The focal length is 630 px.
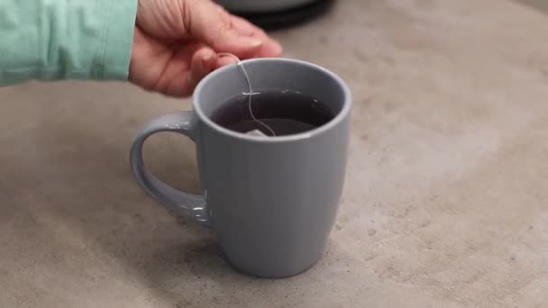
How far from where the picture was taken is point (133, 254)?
0.50 meters

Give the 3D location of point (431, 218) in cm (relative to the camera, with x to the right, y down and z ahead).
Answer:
(13, 5, 53)

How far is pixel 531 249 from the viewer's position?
494 mm

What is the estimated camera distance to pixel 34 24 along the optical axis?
1.62ft

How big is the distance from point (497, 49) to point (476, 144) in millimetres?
205

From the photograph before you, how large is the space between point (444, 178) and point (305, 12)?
340 millimetres

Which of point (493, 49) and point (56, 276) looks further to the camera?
point (493, 49)

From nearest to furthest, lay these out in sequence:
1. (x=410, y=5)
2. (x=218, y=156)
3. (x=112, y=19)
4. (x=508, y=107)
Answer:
(x=218, y=156) < (x=112, y=19) < (x=508, y=107) < (x=410, y=5)

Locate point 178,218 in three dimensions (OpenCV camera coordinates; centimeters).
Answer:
(-8, 5, 53)

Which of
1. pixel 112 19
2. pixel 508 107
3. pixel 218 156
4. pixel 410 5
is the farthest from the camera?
pixel 410 5

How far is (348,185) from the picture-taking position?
0.56 metres

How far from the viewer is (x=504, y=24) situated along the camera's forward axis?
812 millimetres

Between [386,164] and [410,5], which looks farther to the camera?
[410,5]

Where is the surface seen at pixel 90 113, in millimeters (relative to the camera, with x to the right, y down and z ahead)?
(-193, -42, 659)

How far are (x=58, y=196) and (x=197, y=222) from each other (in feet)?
0.49

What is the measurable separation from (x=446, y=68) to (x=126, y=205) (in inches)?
15.9

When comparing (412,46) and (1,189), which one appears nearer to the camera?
(1,189)

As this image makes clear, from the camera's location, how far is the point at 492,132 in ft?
2.05

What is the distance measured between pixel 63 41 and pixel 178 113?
0.12 m

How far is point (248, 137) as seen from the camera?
40 centimetres

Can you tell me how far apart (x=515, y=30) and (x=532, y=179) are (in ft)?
1.00

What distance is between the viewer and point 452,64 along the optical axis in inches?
29.1

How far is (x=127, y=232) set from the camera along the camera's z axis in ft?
1.70
